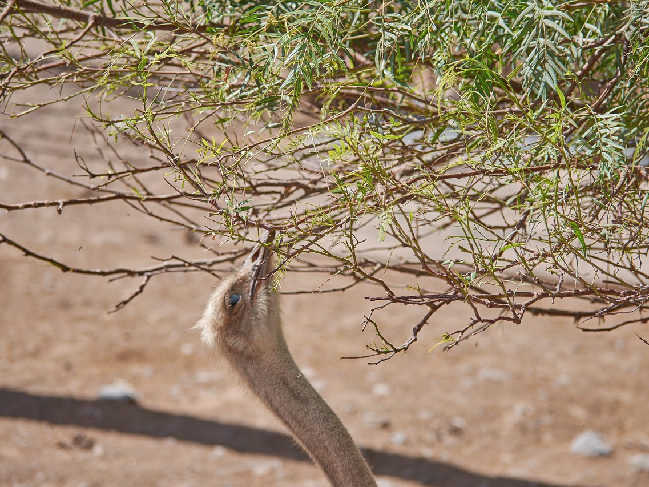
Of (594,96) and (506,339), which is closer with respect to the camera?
(594,96)

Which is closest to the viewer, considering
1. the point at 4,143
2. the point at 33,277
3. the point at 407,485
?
the point at 407,485

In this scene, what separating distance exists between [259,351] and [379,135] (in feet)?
5.00

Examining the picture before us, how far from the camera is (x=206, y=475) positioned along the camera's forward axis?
7654 mm

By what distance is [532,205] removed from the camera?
2.75m

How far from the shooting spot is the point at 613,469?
754 centimetres

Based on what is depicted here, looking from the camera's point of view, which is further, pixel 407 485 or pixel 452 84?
pixel 407 485

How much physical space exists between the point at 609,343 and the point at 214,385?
291 cm

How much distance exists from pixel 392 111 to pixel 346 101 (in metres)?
0.73

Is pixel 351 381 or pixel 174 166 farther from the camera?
pixel 351 381

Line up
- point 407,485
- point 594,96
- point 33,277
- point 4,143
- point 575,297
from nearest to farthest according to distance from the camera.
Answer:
point 575,297, point 594,96, point 407,485, point 33,277, point 4,143

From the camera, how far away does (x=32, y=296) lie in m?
11.2

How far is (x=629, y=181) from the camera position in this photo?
289cm

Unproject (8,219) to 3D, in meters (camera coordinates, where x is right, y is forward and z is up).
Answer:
(-3.07, 13.30, 0.23)

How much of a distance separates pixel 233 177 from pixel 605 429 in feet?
18.9

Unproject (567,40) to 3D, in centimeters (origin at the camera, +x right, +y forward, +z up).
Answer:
(58, 325, 48)

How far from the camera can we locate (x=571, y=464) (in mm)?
7704

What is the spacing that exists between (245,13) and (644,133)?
0.96m

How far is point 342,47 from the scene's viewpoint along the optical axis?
2873mm

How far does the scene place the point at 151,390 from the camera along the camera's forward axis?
9.12 m

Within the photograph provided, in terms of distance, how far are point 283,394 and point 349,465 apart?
29 cm

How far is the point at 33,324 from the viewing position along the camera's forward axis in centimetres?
1049

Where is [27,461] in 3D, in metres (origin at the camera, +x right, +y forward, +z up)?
(-1.66, 7.64, -1.21)
